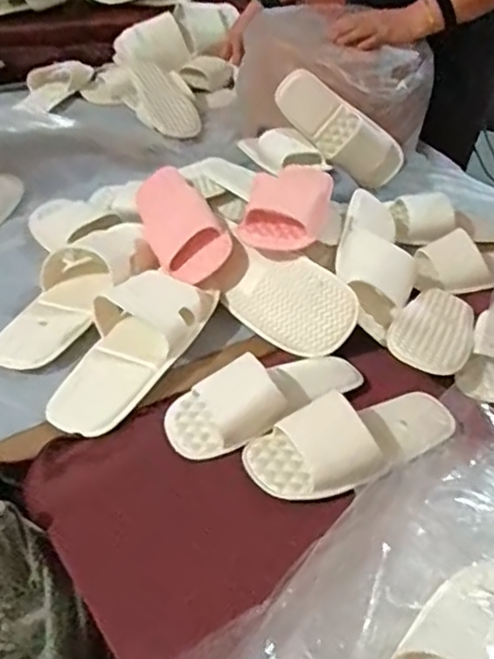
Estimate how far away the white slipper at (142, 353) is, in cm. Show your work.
Edge pixels: (179, 280), (52, 426)
Physical size across the view ≈ 23.1 cm
Size in pixels = sqrt((179 - 52)^2 + (426 - 280)^2) = 194 px
Focal length ≈ 630 px
Distance from the camera = focal length * physical size / size in pixels = 630 * 23.1 / 194 = 75.0 cm
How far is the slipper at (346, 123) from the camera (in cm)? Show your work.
Edge pixels: (279, 85), (395, 175)
Physical size across the view ≈ 25.2 cm
Size in pixels = sqrt((395 - 279)^2 + (175 - 85)^2) = 147 px
Distance from the camera = focal length * physical size / size in pixels = 630 * 25.2 / 147 = 108.0 cm
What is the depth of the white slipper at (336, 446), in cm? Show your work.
Edge pixels: (258, 486), (429, 394)
Physical size across the view ≈ 20.9 cm
Size in pixels = sqrt((429 - 258)^2 + (486 - 394)^2) = 194 px
Distance from the camera = focal length * physical size / size in pixels = 630 * 20.9 / 194 = 67.9 cm
